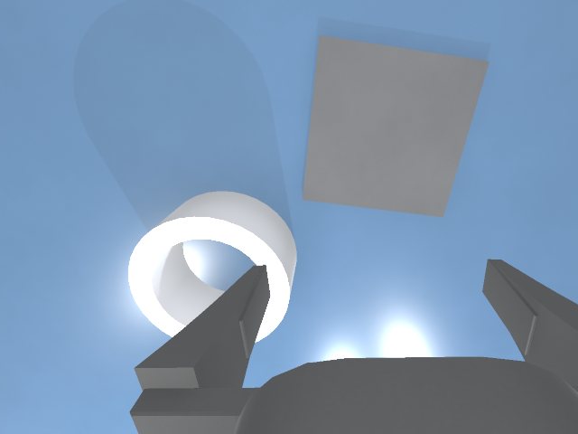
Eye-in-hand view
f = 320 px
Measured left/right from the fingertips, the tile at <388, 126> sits 1.8 centimetres to the right.
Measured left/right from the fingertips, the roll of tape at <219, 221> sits 8.7 centimetres to the left.
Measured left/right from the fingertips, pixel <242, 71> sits 7.7 centimetres to the left.
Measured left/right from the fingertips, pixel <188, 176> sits 12.4 centimetres to the left.
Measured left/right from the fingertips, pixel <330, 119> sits 2.0 centimetres to the left.
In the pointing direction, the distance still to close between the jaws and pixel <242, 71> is 12.0 centimetres.
